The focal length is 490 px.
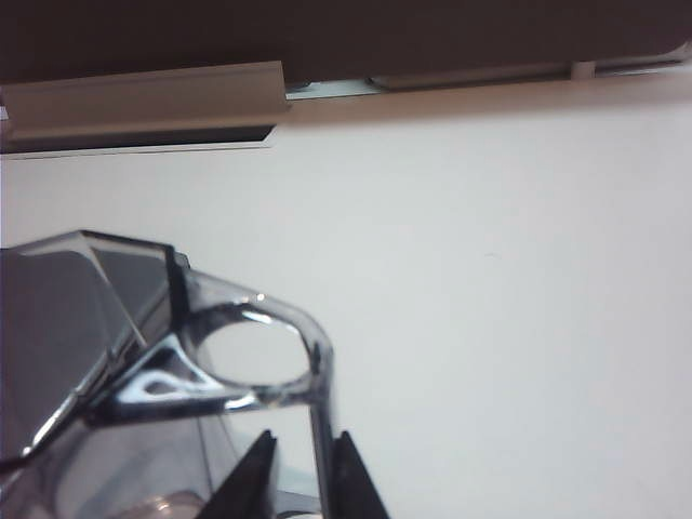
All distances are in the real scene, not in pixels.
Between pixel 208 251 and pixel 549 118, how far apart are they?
0.323 m

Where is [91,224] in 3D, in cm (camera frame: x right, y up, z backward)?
(-19.7, 2.5, -37.3)

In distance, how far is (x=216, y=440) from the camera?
0.196 meters

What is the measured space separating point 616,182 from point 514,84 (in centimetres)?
25.1

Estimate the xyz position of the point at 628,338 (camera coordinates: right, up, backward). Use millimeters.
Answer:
(120, -35, -215)

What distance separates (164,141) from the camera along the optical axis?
0.523 meters

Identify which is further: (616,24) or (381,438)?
(616,24)

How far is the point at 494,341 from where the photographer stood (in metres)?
0.223

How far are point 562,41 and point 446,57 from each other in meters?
0.117

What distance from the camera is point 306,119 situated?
530 millimetres

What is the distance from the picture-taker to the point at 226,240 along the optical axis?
1.079 feet

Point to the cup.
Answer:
(109,356)

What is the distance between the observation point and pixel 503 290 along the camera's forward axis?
0.829ft

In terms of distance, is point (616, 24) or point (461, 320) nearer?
point (461, 320)

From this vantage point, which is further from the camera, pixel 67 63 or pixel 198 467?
pixel 67 63

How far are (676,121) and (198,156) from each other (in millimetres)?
419

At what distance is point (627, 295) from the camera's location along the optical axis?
0.780ft

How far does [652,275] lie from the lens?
24.9cm
